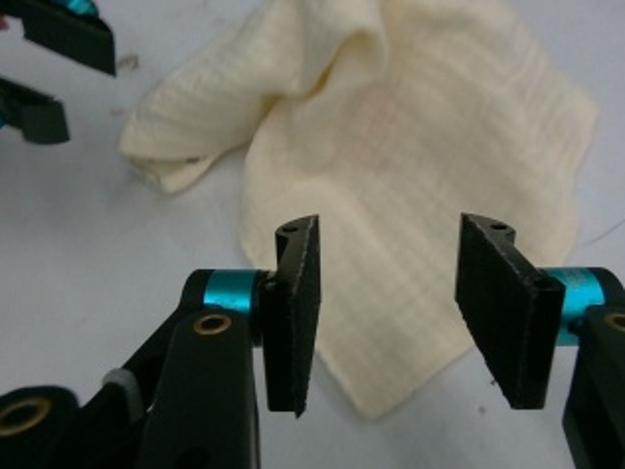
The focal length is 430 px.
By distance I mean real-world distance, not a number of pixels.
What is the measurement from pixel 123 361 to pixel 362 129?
15.1 centimetres

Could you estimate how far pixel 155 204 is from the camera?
9.29 inches

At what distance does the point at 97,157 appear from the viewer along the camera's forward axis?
10.55 inches

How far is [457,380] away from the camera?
154mm

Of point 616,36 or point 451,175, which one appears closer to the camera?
point 451,175

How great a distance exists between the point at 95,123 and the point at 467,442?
0.281 m

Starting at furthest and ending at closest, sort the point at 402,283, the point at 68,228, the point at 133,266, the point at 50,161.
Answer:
the point at 50,161 > the point at 68,228 > the point at 133,266 > the point at 402,283

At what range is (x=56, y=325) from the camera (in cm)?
20.3

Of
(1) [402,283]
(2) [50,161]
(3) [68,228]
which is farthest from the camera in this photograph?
(2) [50,161]

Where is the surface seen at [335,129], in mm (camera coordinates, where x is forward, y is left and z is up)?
(214, -12, 52)

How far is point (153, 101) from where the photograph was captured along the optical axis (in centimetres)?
22.5

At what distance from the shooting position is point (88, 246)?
0.227 metres

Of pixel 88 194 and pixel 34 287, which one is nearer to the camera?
pixel 34 287

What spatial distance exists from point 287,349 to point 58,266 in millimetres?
192

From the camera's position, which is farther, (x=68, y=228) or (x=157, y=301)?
(x=68, y=228)

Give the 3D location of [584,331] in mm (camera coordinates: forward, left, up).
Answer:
(66, -44, -16)

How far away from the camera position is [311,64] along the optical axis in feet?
0.647

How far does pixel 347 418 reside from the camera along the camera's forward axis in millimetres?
155

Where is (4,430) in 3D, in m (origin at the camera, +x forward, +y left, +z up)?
(0.055, 0.037, -0.024)

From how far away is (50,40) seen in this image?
0.679 feet

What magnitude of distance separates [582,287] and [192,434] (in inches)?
2.66

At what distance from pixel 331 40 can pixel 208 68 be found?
0.063m

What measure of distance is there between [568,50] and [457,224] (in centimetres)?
15.2
